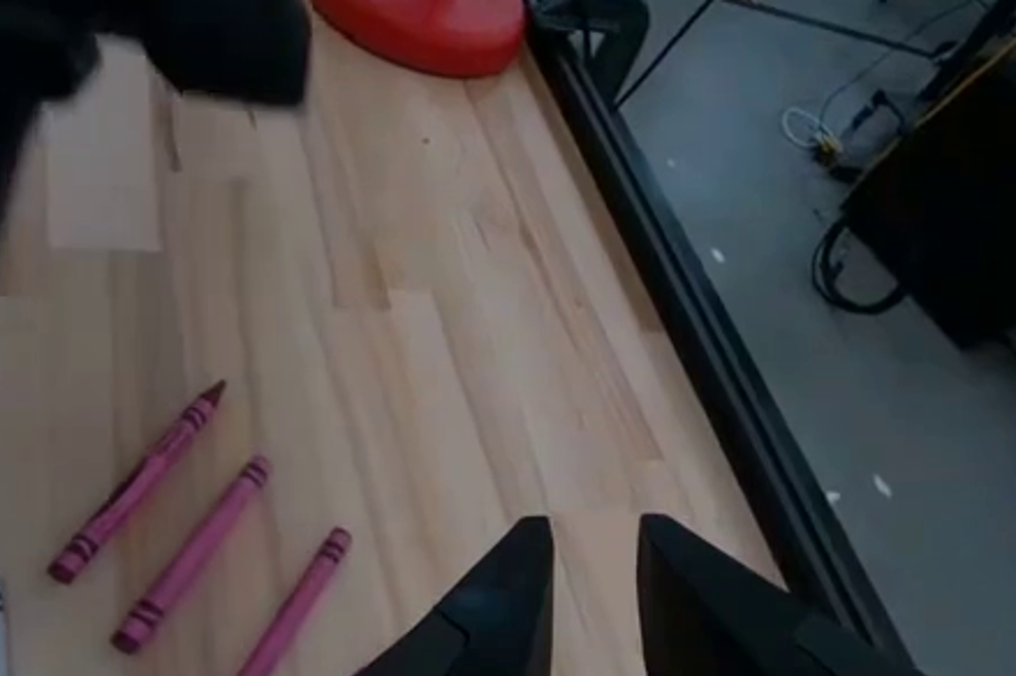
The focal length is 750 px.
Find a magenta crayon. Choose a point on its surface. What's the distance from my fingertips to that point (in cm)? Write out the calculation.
Where the fingertips would meet: pixel (597, 548), depth: about 10.9 cm
Magenta crayon: pixel (149, 473), depth: about 25.9 cm
Ahead = object depth - fingertip depth = 25.9 - 10.9 = 15.0 cm
Right of the fingertips: about -14.1 cm
Down from the fingertips: about 0.0 cm
Distance = sqrt(ahead^2 + right^2 + down^2) = sqrt(15.0^2 + (-14.1)^2 + 0.0^2) = 20.6 cm
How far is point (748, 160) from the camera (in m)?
2.29
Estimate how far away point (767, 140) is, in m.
2.42
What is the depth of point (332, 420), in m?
0.31
